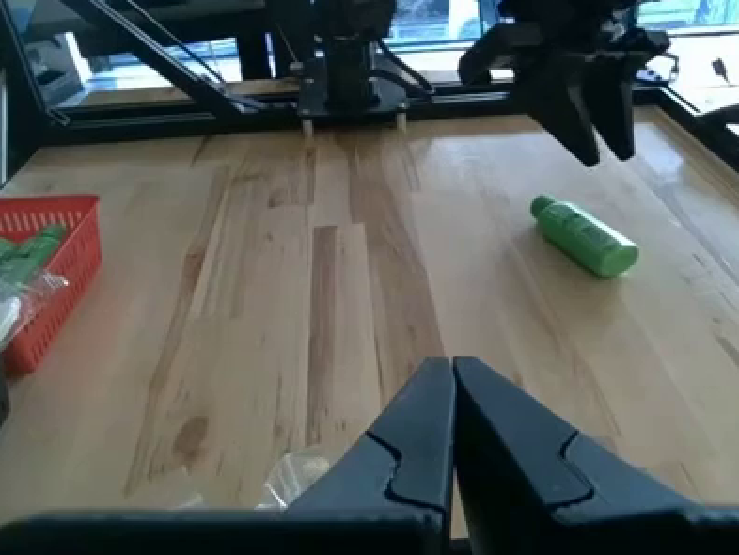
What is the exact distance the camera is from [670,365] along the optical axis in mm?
371

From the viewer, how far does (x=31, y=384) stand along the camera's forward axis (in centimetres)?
39.5

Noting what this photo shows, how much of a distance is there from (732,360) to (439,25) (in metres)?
3.65

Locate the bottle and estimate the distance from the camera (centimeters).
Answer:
(583,234), 45.2 centimeters

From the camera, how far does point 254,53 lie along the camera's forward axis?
3.479ft

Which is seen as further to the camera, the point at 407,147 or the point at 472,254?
the point at 407,147

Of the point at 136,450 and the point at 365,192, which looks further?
the point at 365,192

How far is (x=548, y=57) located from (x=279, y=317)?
10.15 inches

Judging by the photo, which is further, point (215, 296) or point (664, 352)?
point (215, 296)

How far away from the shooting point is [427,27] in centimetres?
367.3

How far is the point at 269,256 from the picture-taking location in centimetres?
49.9

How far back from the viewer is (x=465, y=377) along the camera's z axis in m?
0.09

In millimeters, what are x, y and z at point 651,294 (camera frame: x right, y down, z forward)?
(204, 12, 428)

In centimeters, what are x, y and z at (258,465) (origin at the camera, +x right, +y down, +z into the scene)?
(-6.0, 10.2, 33.4)

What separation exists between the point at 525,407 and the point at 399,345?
1.062ft

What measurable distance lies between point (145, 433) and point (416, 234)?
0.26 m

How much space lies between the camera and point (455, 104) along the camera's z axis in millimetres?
708

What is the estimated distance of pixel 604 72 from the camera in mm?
447
